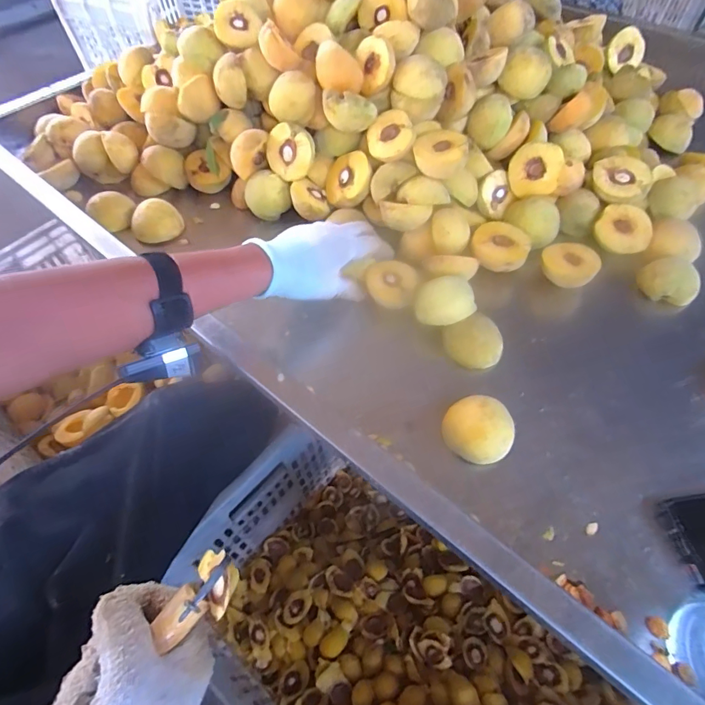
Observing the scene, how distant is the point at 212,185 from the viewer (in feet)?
2.12

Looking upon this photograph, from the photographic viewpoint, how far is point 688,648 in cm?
32.3

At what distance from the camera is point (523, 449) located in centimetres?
43.0

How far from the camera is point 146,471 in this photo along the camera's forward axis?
449mm

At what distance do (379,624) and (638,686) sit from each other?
370mm

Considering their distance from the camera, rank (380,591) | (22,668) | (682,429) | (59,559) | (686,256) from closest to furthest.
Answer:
(22,668) < (59,559) < (682,429) < (686,256) < (380,591)

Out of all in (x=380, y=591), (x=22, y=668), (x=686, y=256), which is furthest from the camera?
(x=380, y=591)

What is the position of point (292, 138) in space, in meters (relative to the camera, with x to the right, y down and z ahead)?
(-0.079, -0.283, 0.577)

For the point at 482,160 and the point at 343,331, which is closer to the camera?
the point at 343,331

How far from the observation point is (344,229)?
1.685ft

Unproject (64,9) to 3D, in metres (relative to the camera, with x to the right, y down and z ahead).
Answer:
(-0.616, -0.733, 0.934)

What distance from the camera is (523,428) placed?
442 millimetres

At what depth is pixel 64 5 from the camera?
0.93 meters

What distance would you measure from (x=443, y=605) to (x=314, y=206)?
0.57 m

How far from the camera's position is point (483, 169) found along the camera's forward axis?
58.5 centimetres

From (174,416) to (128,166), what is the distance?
417 millimetres

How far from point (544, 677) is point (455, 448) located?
0.34 metres

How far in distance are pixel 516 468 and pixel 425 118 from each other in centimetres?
43.2

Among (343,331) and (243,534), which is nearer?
(343,331)

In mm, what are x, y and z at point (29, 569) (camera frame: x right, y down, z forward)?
(-283, 191, 383)

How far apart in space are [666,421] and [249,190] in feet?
1.90

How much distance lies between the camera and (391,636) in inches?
22.34
